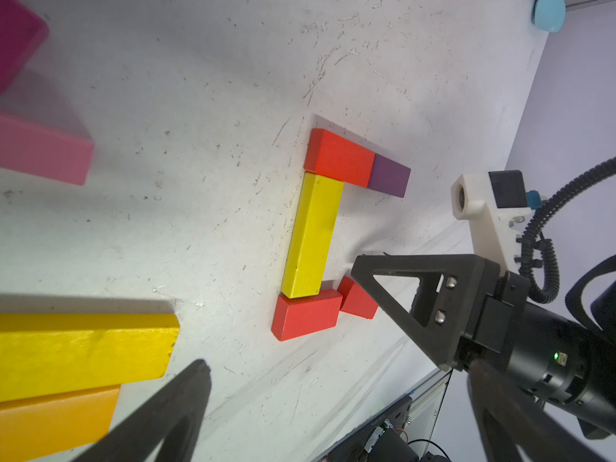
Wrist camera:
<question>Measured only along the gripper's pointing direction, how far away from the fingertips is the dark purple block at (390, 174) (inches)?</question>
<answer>7 in</answer>
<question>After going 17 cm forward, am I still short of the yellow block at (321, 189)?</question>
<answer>No</answer>
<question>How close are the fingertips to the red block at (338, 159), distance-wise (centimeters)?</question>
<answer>14 cm</answer>
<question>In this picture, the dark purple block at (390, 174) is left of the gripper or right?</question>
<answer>Right</answer>
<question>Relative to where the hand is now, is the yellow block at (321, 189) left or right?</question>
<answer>Left</answer>
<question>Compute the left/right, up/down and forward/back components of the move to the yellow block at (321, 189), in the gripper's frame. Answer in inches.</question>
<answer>1 in to the left / 1 in up / 5 in forward</answer>
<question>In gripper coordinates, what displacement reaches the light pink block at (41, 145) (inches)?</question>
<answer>4 in to the left / 3 in up / 1 in forward</answer>
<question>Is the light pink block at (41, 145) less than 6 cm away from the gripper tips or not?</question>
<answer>No</answer>
